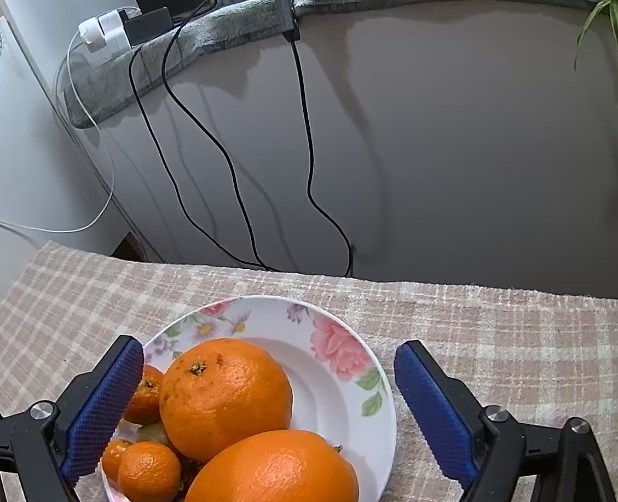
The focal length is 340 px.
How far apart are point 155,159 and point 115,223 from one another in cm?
20.9

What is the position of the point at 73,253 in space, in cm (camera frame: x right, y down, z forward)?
(-32.1, 0.4, 38.0)

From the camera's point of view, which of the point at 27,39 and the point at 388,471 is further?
the point at 27,39

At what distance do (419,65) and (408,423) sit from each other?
0.289 m

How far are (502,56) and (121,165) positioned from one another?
560 millimetres

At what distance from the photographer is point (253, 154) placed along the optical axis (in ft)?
1.342

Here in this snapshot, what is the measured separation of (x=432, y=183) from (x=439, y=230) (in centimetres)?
7.2

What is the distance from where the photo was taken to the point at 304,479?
0.314ft

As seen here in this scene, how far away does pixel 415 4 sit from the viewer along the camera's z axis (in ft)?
0.731

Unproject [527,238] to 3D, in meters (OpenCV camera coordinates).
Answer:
(0.280, -0.015, 0.364)

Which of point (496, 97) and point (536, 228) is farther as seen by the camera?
point (536, 228)

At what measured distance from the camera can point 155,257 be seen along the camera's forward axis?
2.233ft

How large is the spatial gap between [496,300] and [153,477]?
0.756ft

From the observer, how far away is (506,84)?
0.813 feet

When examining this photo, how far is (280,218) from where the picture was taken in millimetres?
482

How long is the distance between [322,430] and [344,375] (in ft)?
0.109

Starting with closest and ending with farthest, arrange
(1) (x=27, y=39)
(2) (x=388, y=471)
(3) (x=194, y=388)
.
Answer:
(2) (x=388, y=471), (3) (x=194, y=388), (1) (x=27, y=39)

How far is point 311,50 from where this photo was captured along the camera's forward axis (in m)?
0.287

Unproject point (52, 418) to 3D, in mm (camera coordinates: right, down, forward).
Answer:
(-61, 42, 57)

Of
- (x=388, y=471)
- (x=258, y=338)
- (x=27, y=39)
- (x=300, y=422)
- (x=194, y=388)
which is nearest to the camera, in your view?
(x=388, y=471)

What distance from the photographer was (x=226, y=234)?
0.548m

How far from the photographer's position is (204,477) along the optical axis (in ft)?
0.339

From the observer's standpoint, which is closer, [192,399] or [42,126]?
[192,399]
